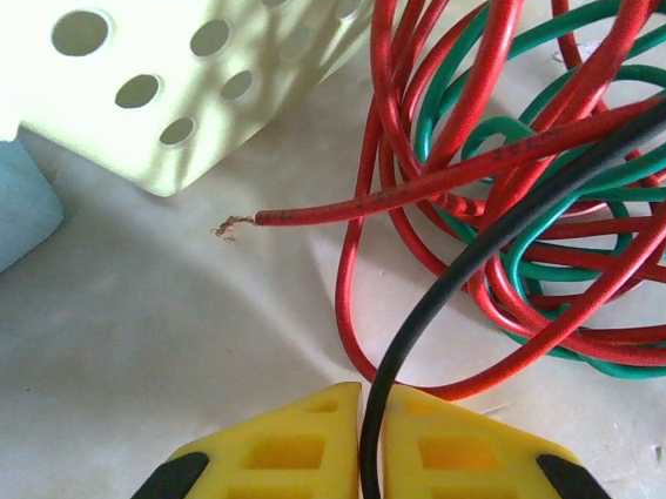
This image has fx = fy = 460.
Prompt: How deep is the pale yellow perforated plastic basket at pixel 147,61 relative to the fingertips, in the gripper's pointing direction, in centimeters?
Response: That'd be 0.5 cm.

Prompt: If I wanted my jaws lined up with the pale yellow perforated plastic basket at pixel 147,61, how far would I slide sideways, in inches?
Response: Something like 1.4 in to the left.

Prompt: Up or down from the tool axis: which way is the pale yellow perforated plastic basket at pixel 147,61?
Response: It's up.

